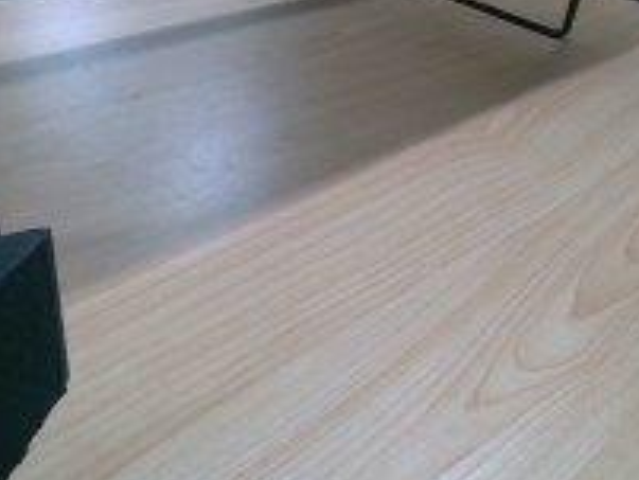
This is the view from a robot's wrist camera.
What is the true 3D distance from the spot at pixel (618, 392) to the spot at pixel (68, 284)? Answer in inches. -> 9.7 in
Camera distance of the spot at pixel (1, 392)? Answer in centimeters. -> 7.7 cm
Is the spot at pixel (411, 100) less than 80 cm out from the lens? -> yes
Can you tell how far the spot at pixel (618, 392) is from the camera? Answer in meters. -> 0.292 m
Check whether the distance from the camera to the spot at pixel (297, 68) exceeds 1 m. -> no
